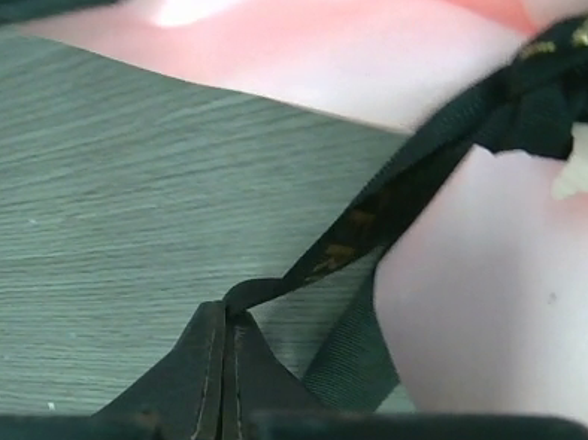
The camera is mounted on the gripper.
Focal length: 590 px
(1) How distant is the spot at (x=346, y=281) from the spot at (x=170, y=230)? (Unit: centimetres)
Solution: 6.5
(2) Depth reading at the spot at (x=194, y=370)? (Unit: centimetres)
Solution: 9.7
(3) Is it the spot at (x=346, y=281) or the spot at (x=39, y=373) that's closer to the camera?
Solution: spot at (x=346, y=281)
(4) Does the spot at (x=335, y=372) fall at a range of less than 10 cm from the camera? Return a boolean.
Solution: false
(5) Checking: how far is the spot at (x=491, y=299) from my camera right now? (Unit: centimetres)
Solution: 10.2
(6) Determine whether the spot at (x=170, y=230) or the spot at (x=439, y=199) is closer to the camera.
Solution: spot at (x=439, y=199)
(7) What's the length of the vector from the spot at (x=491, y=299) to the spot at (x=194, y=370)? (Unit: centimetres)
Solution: 5.2
